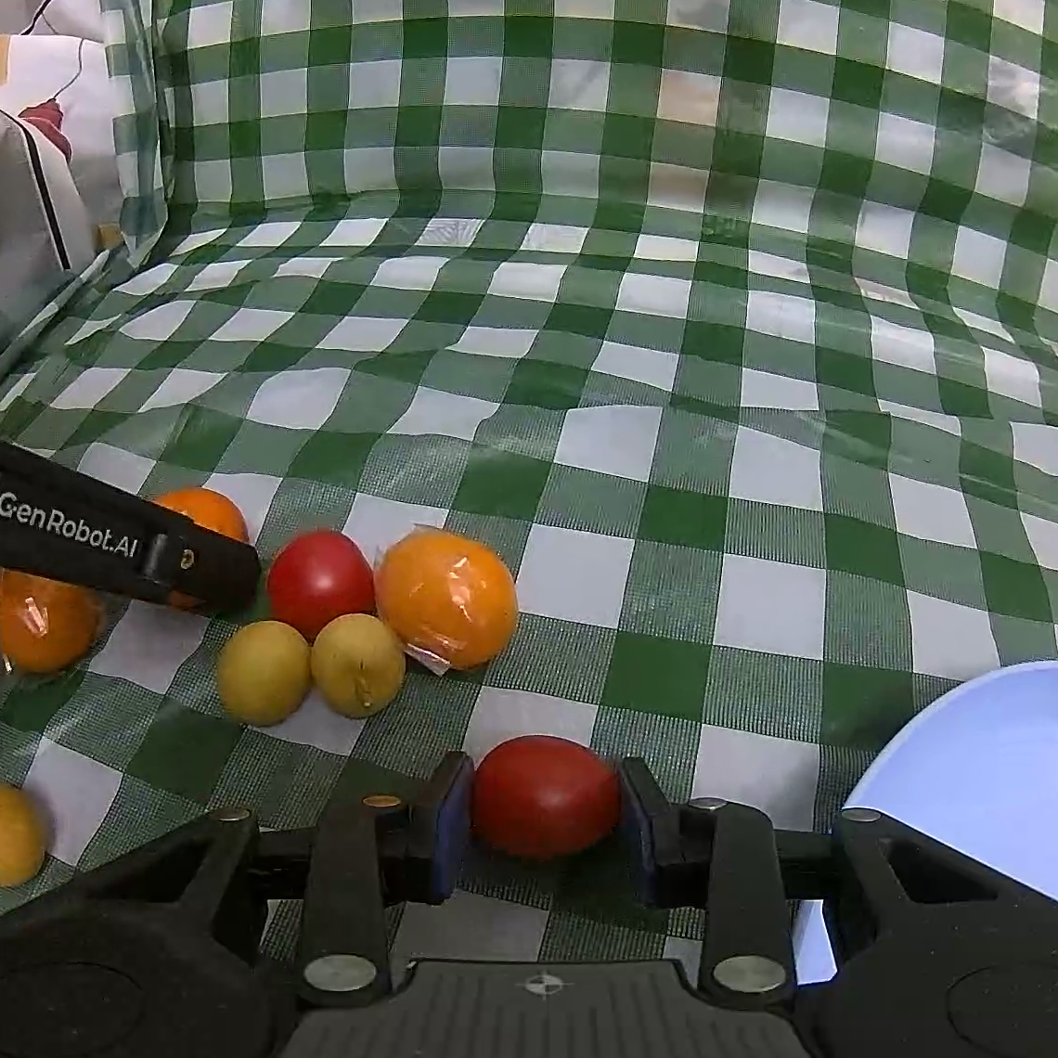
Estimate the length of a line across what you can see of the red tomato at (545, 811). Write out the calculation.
Actual size ≈ 2.5 cm
Opposite edges: (545, 735), (545, 860)
Size in the image = 860 - 735 = 125 px
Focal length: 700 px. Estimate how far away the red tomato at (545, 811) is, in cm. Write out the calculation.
Distance from the camera = focal length · actual size / size in the image = 700 · 2.5 / 125 = 14.0 cm
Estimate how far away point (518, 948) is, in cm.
14.3
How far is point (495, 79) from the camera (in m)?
0.307
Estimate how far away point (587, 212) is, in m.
0.350
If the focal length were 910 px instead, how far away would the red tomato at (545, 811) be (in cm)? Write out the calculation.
Distance from the camera = focal length · actual size / size in the image = 910 · 2.5 / 125 = 18.2 cm
